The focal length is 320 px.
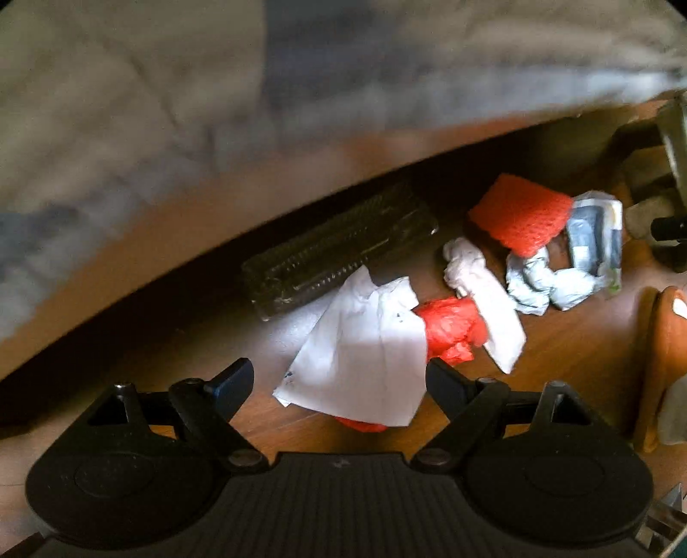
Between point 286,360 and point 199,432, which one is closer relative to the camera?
point 199,432

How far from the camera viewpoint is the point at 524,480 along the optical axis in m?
0.046

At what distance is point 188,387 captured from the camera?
0.091m

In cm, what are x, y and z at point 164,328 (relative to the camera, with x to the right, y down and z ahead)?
(-17.7, 4.3, 28.6)

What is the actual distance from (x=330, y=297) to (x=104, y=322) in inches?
9.80

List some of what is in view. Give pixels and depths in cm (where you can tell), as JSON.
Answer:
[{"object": "white paper sheet", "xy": [365, 356]}, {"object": "black plastic tray", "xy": [339, 249], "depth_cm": 30.2}, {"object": "grey wrapper", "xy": [593, 236], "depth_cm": 29.4}, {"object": "orange knit net", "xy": [520, 214]}, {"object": "twisted white tissue", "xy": [481, 300]}]

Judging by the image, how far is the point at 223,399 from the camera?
101 millimetres

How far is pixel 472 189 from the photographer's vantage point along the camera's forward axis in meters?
0.312

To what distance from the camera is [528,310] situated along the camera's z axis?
300 mm

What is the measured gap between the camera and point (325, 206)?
305 mm

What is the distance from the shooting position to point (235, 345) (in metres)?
0.297

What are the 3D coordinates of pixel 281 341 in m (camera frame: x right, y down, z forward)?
(-0.055, 0.053, 0.299)

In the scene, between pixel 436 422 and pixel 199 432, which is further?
pixel 436 422

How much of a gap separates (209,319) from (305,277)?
0.103 meters

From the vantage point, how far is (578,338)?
0.966 feet

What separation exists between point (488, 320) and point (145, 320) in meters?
0.345

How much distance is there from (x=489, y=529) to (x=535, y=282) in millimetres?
301
